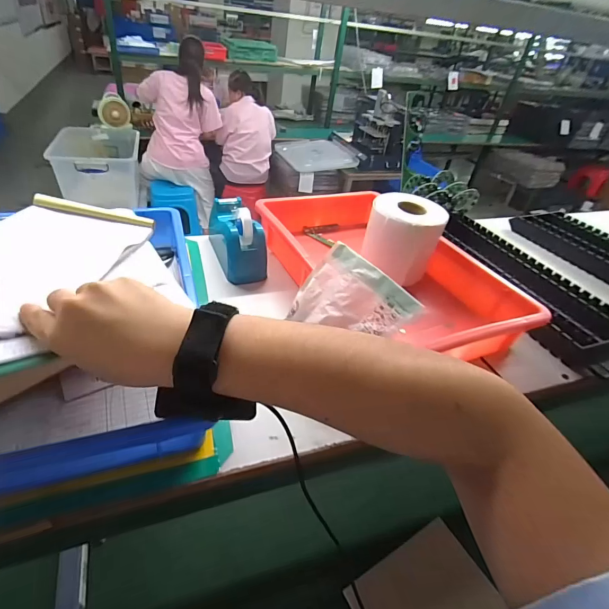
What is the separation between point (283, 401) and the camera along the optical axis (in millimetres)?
221

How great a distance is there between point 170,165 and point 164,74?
53.9cm

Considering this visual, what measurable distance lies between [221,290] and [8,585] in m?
0.46

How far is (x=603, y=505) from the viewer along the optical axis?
0.20 metres

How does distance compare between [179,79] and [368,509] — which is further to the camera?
[179,79]

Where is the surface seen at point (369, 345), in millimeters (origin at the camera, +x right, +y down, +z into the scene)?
(39, 25, 223)

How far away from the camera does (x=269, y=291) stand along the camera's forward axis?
0.50 meters

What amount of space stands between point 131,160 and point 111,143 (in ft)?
1.80

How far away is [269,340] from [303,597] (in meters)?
0.56

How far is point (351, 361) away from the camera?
21.2 centimetres

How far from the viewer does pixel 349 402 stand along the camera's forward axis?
214mm

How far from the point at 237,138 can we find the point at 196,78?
0.46 metres

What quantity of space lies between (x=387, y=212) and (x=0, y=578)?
2.278ft

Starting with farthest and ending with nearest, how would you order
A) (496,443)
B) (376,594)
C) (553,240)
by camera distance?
(553,240) > (376,594) > (496,443)

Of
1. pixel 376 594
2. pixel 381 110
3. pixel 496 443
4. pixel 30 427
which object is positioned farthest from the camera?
pixel 381 110

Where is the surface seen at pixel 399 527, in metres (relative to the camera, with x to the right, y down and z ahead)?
(0.137, 0.327, 0.551)

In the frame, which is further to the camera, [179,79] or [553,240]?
[179,79]

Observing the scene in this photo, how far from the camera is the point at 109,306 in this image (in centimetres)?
21.7

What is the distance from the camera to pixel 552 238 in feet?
2.32

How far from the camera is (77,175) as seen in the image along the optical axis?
1963 millimetres

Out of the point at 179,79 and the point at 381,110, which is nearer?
the point at 179,79

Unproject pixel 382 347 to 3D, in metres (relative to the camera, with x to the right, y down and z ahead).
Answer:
(0.047, 0.026, 0.223)

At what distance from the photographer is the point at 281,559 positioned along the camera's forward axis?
0.59 m
